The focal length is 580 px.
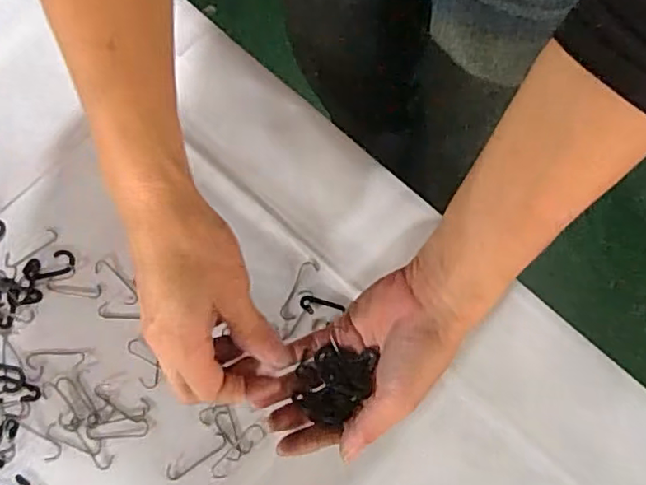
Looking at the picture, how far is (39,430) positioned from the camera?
40.0 cm

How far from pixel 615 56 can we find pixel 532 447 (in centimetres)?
24.9

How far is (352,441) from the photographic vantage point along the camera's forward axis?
33.8cm

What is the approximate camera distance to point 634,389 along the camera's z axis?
38.7cm

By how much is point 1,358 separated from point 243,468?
0.623 ft

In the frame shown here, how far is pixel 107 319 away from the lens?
0.422 meters

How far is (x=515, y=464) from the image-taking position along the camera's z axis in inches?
14.76

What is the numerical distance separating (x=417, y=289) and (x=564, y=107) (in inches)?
4.78

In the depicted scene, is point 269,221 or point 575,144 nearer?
point 575,144

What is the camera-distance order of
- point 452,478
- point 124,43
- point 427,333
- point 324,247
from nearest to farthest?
point 124,43 < point 427,333 < point 452,478 < point 324,247

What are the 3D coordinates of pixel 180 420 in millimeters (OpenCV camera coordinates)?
(-97, 122, 396)

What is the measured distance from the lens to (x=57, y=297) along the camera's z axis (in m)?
0.430

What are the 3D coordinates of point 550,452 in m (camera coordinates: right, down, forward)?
(0.152, 0.141, 0.376)

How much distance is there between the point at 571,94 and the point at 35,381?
1.266ft

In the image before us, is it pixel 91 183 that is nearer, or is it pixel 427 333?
pixel 427 333

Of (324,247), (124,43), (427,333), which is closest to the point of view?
(124,43)

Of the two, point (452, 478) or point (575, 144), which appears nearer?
point (575, 144)

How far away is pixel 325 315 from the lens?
0.412 meters

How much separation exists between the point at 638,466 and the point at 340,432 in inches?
7.93

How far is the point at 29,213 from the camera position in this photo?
1.475 feet

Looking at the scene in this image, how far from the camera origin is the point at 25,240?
1.450ft

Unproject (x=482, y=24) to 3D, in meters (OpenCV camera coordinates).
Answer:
(0.129, -0.174, 0.467)

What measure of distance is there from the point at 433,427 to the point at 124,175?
25.2 centimetres
